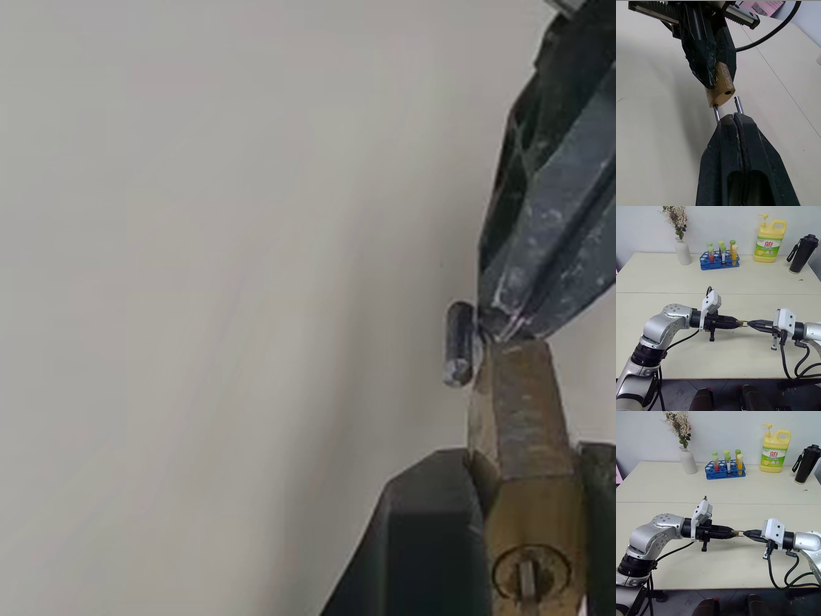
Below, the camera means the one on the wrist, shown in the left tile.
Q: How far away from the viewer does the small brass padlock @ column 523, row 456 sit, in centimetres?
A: Seen from the camera, the small brass padlock @ column 523, row 456 lies at a depth of 9.4 cm.
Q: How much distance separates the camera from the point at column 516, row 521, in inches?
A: The camera is separated from the point at column 516, row 521 by 3.6 in.
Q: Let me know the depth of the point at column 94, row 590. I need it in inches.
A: Along the camera's viewing axis, the point at column 94, row 590 is 8.8 in out.
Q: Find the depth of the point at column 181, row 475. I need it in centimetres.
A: In camera coordinates, the point at column 181, row 475 has a depth of 25.0 cm.
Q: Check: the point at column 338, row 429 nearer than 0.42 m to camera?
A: yes
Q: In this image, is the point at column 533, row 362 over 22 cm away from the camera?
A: no
